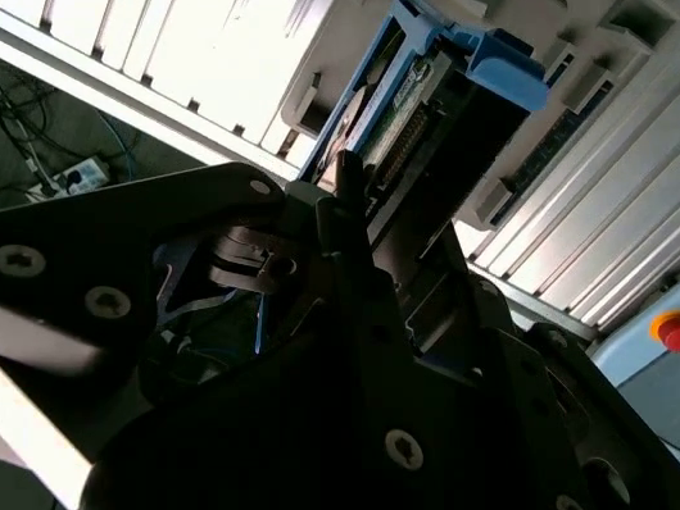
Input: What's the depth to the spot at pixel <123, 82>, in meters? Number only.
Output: 0.390
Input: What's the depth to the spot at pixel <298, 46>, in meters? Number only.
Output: 0.376
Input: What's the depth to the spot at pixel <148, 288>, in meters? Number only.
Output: 0.076
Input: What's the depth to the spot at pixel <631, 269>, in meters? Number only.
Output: 0.477
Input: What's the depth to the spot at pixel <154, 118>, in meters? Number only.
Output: 0.406
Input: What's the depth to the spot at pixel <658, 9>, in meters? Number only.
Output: 0.326
